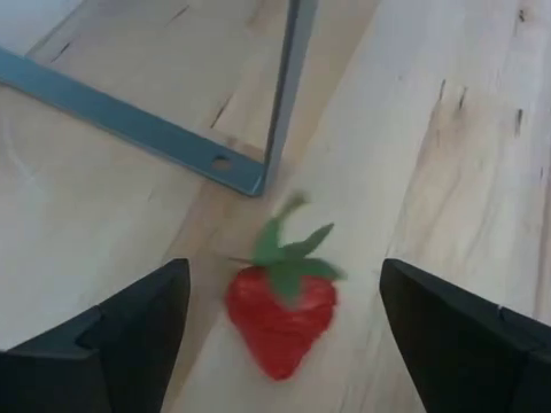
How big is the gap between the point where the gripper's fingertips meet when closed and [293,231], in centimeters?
2.9

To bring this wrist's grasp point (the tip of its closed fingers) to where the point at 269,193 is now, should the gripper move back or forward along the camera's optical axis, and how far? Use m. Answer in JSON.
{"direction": "forward", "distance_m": 0.033}

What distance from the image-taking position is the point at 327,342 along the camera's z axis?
121 millimetres

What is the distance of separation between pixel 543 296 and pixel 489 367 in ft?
0.30

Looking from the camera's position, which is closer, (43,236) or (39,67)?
(43,236)

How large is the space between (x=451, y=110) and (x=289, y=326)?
0.12 meters

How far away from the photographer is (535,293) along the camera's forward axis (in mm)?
137

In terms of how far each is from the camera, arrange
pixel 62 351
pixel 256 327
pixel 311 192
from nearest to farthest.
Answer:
pixel 62 351, pixel 256 327, pixel 311 192

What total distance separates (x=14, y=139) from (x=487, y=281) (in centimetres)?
18.7

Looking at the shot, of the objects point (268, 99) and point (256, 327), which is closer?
point (256, 327)

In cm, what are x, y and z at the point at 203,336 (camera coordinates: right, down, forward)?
(-2.3, 4.2, 11.7)

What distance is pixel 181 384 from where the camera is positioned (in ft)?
0.36

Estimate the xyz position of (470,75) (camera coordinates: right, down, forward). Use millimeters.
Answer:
(94, -63, 184)

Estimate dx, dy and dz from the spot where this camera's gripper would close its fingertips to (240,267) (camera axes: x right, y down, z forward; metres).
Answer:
(-0.017, 0.001, 0.019)

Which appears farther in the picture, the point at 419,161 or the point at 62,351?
the point at 419,161

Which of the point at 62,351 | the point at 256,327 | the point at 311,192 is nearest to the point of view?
the point at 62,351

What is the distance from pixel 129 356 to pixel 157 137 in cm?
10.2

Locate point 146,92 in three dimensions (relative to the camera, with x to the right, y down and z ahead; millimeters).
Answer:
(-56, -49, 158)

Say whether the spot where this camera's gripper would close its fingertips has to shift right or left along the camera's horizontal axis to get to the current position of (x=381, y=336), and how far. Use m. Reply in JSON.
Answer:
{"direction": "right", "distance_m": 0.030}

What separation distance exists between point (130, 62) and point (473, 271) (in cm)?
16.6

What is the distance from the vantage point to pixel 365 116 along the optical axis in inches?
6.49

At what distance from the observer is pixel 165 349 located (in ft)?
0.27

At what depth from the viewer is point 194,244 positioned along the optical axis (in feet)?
0.43

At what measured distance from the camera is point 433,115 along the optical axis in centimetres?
16.9

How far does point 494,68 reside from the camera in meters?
0.19

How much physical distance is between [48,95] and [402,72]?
158 millimetres

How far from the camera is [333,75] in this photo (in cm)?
17.4
